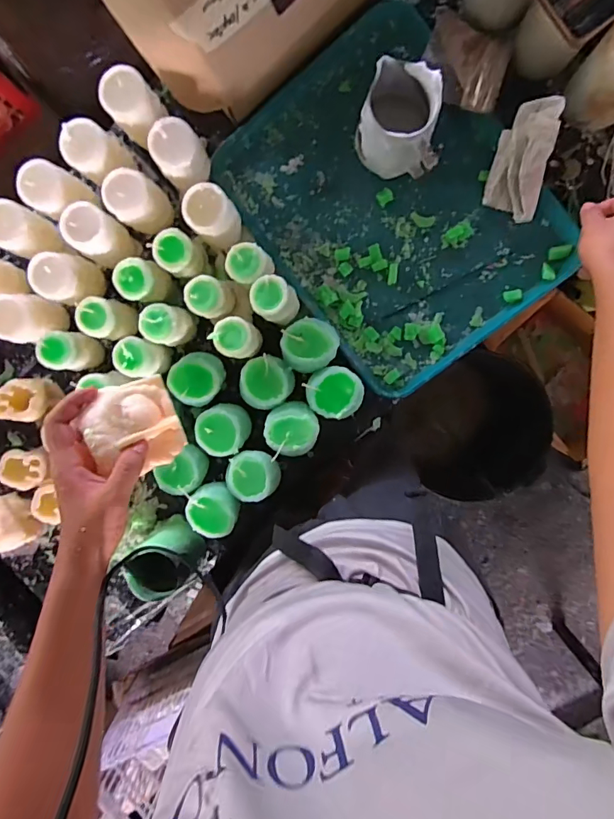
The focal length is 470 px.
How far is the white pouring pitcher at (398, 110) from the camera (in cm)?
58.2
